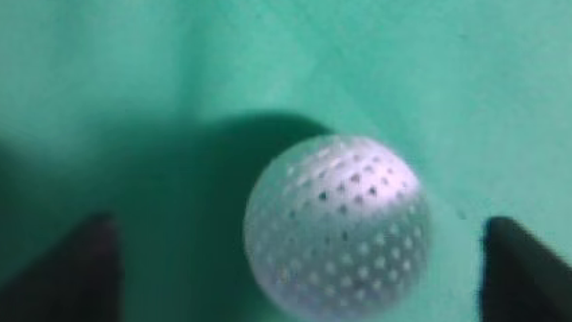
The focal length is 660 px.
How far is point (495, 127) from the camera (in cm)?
16.7
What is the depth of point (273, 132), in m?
0.172
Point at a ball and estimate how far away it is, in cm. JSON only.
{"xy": [338, 232], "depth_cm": 13.5}
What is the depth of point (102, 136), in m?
0.176
